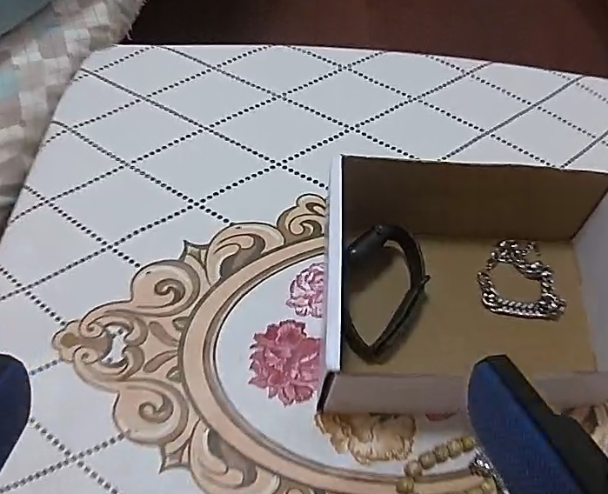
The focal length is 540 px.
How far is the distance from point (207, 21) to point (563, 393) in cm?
113.7

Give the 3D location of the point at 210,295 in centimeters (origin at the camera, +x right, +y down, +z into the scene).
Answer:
(-5.4, 2.9, 31.0)

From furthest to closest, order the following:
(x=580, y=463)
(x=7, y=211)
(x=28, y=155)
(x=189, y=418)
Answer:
1. (x=28, y=155)
2. (x=7, y=211)
3. (x=189, y=418)
4. (x=580, y=463)

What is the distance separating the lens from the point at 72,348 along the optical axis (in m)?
0.286

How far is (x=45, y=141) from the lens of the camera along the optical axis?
36.7cm

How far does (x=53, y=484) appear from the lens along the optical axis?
244 millimetres

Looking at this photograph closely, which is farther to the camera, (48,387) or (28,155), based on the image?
(28,155)

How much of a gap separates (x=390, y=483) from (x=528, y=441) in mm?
194

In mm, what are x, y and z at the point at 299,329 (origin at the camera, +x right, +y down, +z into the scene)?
(-2, 47, 302)

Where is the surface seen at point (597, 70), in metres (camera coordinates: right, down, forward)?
(0.749, -0.417, 1.139)

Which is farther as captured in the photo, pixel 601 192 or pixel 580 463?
pixel 601 192

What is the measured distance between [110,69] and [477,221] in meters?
0.314

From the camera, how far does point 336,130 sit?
0.381 metres

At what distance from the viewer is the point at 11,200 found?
361 mm

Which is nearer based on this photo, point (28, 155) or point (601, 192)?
point (601, 192)

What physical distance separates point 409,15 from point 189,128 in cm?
100.3

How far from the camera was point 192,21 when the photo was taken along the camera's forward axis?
3.752ft

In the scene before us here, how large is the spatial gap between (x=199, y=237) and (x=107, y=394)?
0.113 metres

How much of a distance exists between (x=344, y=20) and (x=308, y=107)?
88.6 centimetres

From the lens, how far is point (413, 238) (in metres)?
0.308

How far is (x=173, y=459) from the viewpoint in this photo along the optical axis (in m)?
0.259

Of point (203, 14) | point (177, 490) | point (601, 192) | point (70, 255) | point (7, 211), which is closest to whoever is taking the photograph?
point (177, 490)

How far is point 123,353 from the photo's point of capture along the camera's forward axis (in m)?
0.287
